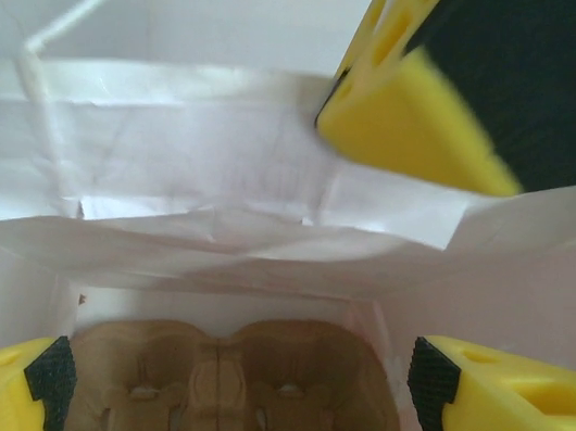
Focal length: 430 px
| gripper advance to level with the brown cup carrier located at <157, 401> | 13 centimeters. |
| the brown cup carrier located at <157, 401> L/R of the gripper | Left. |
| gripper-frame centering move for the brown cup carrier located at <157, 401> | 5 centimeters to the left, then 18 centimeters down. |
